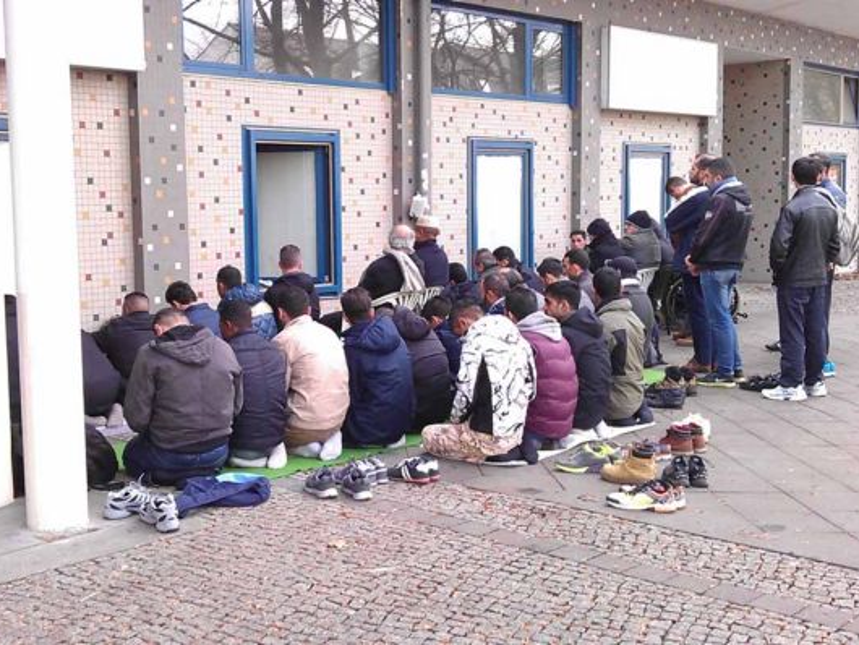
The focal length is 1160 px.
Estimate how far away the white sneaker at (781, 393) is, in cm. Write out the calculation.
Edges: (760, 393), (807, 393)
True size across the line of sight: about 35.6 cm
Size in the image = 807 - 760 = 47 px
Depth = focal length * true size / size in the image = 1160 * 35.6 / 47 = 878.6 cm
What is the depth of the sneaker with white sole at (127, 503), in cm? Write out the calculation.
Edges: (103, 514), (151, 490)
True size across the line of sight: about 27.0 cm
Size in the image = sqrt((151 - 103)^2 + (514 - 490)^2) = 54 px
Depth = focal length * true size / size in the image = 1160 * 27.0 / 54 = 580.0 cm
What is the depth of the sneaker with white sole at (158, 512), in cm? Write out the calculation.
Edges: (139, 512), (179, 512)
True size across the line of sight: about 19.3 cm
Size in the image = 179 - 139 = 40 px
Depth = focal length * true size / size in the image = 1160 * 19.3 / 40 = 559.7 cm
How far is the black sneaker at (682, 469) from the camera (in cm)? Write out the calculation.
Edges: (664, 471), (705, 471)
True size across the line of sight: about 22.4 cm
Size in the image = 705 - 664 = 41 px
Depth = focal length * true size / size in the image = 1160 * 22.4 / 41 = 633.8 cm
